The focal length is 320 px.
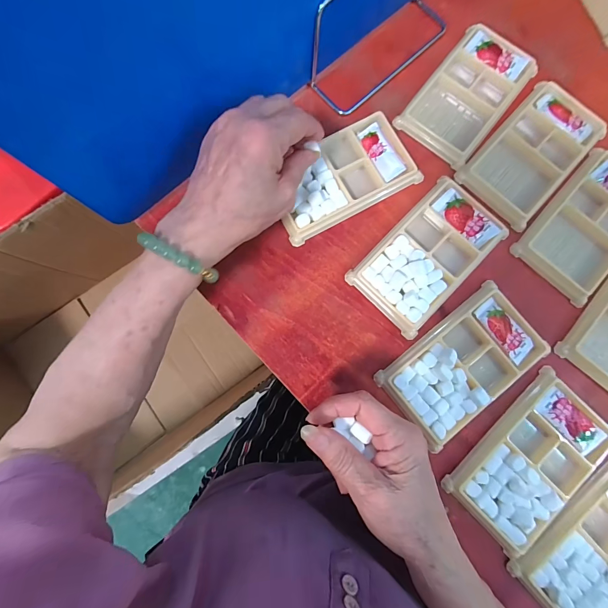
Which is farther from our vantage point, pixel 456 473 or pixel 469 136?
pixel 469 136

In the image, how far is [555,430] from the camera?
10.53 inches

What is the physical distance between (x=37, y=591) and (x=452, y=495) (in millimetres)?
276

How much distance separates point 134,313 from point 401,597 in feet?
0.929

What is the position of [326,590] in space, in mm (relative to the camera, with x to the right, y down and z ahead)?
(16, 204, 229)

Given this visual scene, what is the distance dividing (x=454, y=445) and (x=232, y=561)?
19.5 cm

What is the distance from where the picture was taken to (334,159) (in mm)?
306

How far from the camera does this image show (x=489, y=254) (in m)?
0.297

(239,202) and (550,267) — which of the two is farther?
(550,267)

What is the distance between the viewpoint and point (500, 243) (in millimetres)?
298

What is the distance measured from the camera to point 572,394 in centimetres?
27.4

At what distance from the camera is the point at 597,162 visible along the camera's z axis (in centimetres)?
29.7

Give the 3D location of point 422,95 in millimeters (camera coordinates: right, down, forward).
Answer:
(114, -201, 309)

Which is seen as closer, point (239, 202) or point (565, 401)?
point (239, 202)

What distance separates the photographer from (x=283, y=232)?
0.969ft

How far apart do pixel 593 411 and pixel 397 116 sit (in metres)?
0.318

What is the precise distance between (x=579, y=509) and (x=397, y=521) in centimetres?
18.0

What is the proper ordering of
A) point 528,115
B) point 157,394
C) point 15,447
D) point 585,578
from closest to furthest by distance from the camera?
point 15,447, point 585,578, point 528,115, point 157,394

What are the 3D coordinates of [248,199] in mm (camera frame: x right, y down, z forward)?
(-37, -69, 213)

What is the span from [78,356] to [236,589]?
0.187 meters

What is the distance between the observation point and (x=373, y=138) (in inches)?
11.86

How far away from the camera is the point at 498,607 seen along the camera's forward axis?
233mm

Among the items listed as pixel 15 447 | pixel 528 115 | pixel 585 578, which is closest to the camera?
pixel 15 447
